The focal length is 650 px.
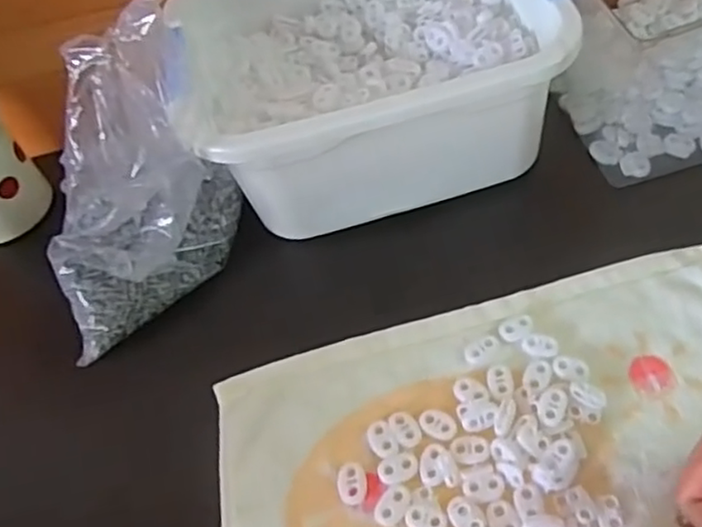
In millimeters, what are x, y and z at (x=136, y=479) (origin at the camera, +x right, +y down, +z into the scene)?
(-155, 160, 520)

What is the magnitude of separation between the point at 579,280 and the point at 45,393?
393 mm

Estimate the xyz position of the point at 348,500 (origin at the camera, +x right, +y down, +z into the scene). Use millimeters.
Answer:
(1, 128, 363)

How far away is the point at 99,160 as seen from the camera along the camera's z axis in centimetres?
43.9

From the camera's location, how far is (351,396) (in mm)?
396

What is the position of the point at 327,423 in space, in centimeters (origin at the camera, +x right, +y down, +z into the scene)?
(-1.1, 9.2, 39.0)

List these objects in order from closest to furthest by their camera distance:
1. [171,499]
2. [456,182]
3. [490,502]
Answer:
[490,502] → [456,182] → [171,499]

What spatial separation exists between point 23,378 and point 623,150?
0.469 metres

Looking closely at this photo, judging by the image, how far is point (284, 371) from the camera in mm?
404

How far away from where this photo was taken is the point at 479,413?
1.208ft

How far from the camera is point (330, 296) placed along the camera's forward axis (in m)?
0.533

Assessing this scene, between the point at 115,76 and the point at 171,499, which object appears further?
the point at 171,499

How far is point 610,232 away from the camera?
1.602 ft

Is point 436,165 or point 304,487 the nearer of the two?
point 304,487

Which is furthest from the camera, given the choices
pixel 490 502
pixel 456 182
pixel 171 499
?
pixel 171 499

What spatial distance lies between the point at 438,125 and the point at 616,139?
0.498 ft

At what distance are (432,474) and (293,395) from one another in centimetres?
9.5

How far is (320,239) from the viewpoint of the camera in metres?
0.495

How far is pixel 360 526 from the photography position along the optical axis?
1.169ft

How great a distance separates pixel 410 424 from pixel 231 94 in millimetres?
241

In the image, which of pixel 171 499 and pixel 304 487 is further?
pixel 171 499

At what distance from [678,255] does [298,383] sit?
0.260 meters

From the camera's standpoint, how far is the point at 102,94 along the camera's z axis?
1.367 feet
